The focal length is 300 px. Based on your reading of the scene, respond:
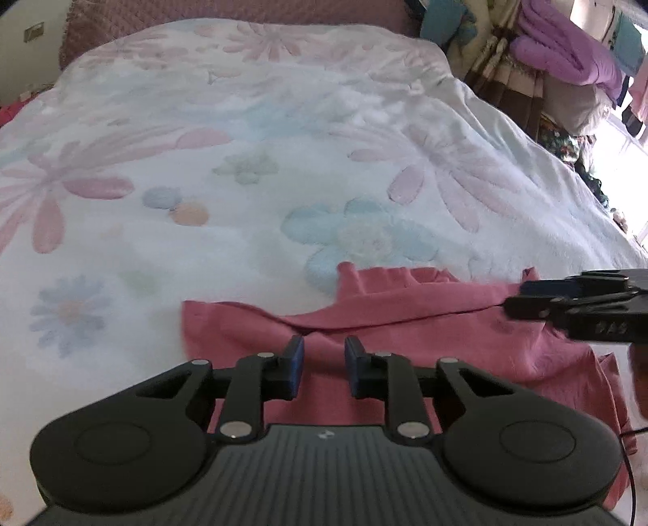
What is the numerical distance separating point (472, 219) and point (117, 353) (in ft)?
1.347

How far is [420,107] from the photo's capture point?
2.131 feet

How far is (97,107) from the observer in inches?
19.23

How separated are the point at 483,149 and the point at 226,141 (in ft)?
1.663

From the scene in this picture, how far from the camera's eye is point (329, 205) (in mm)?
321

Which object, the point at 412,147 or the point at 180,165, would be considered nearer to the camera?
the point at 180,165

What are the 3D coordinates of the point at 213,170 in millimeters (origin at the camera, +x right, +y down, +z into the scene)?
(-133, -118, 334)

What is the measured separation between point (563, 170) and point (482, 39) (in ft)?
3.262

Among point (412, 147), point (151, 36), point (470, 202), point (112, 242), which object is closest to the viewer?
point (112, 242)

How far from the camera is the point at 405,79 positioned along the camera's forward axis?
0.854 meters

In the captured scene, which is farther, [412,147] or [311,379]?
[412,147]

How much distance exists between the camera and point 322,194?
1.093 feet

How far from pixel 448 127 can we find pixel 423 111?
8.5 centimetres

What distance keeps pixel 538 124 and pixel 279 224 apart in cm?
151.2

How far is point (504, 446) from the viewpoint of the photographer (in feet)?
0.156

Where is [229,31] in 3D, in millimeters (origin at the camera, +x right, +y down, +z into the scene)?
(-362, -903, 844)

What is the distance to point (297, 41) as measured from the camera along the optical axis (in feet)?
2.852

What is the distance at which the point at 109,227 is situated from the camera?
24.7cm

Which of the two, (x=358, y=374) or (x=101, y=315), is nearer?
(x=358, y=374)

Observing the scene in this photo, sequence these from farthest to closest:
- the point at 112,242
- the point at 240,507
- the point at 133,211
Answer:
the point at 133,211
the point at 112,242
the point at 240,507

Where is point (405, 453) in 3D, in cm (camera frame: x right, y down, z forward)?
(1.7, 3.8, 5.2)

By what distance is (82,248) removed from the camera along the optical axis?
0.224 m

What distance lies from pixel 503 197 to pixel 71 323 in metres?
0.573
